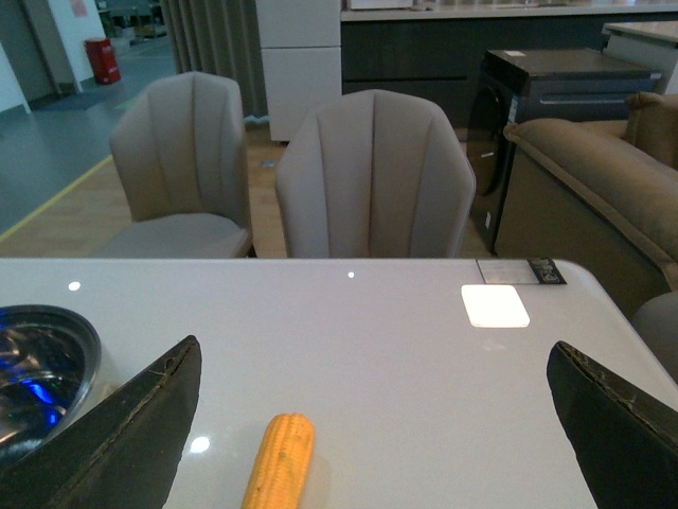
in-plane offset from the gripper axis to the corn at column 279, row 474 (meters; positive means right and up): [-0.06, -0.28]
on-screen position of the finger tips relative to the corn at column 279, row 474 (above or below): above
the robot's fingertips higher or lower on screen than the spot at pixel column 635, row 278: lower
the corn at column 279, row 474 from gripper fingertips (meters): 0.32
